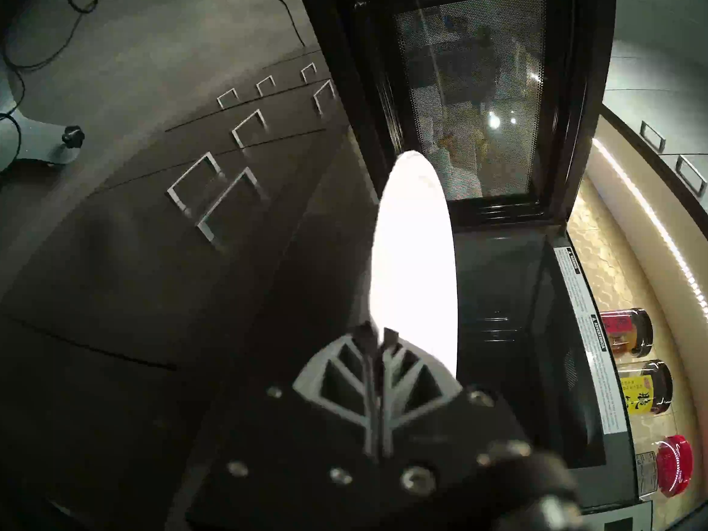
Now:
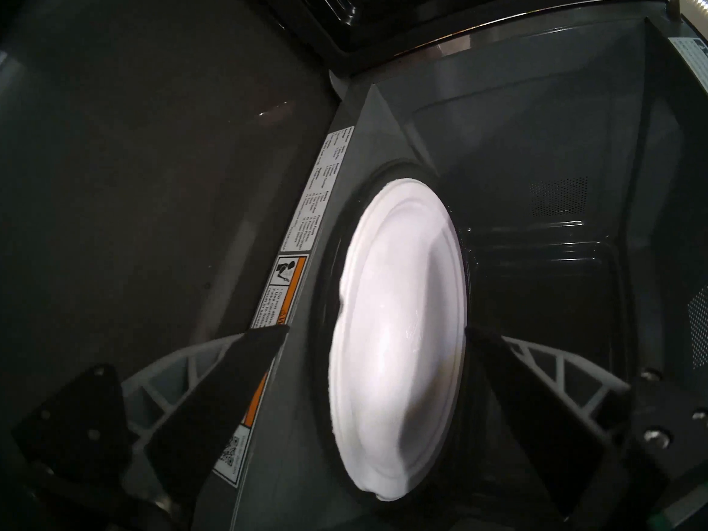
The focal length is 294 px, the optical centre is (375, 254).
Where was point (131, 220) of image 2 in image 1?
[357, 311]
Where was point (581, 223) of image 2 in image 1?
[506, 319]
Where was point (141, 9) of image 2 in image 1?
[356, 213]
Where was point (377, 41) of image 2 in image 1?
hidden
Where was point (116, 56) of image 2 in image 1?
[353, 238]
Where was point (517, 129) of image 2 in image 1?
[478, 272]
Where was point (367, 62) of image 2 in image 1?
hidden
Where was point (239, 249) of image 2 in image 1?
hidden
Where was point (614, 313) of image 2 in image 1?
[526, 371]
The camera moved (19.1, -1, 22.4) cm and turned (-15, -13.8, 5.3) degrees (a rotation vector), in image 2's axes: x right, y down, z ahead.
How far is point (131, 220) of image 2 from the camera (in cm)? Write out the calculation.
Same point in image 1: (357, 311)
Lens distortion: too large to triangulate
Estimated depth ≈ 13.4 cm
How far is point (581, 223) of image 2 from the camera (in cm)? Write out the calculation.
Same point in image 1: (506, 319)
Lens distortion: too large to triangulate
Estimated depth ≈ 36.2 cm
